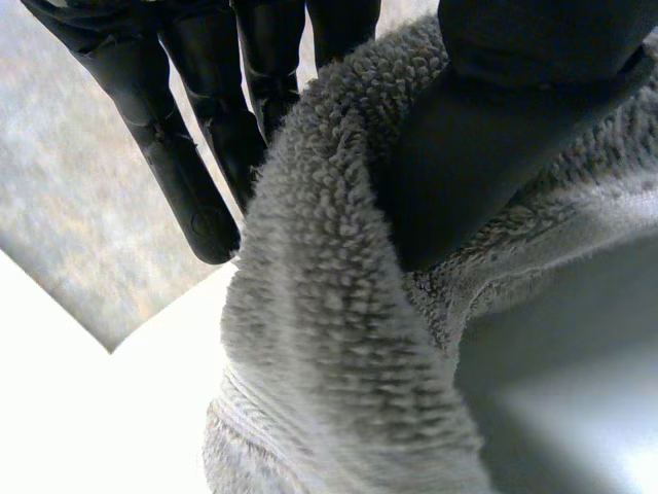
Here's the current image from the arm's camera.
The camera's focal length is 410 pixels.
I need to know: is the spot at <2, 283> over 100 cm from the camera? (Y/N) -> N
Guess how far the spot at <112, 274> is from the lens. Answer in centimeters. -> 65.3 cm
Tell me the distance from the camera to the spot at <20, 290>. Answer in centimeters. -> 59.5 cm
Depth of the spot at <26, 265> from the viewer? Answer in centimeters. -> 61.8 cm
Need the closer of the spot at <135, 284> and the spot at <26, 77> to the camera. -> the spot at <26, 77>
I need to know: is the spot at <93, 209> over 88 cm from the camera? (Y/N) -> N
